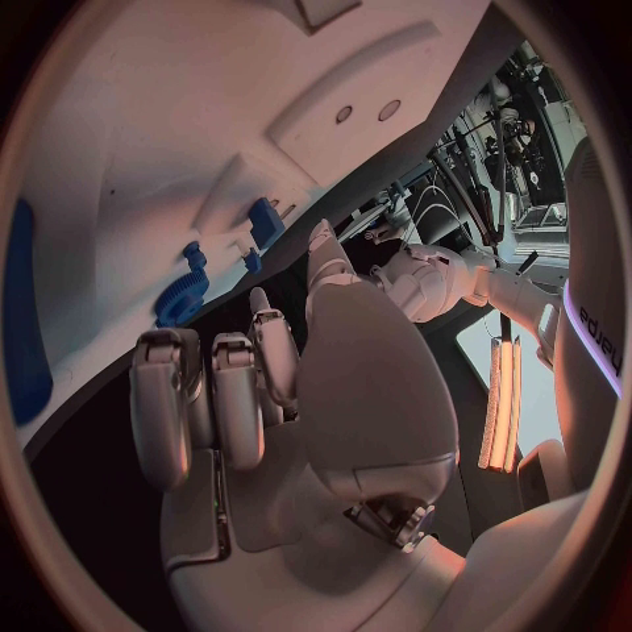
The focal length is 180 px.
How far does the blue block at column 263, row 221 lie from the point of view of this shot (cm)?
11.3
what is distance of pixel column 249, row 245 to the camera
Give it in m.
0.199
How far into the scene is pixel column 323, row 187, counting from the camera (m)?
0.176
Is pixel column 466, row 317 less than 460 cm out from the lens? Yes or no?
yes
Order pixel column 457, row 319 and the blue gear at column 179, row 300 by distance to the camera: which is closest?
blue gear at column 179, row 300
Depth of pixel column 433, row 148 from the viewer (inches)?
14.7
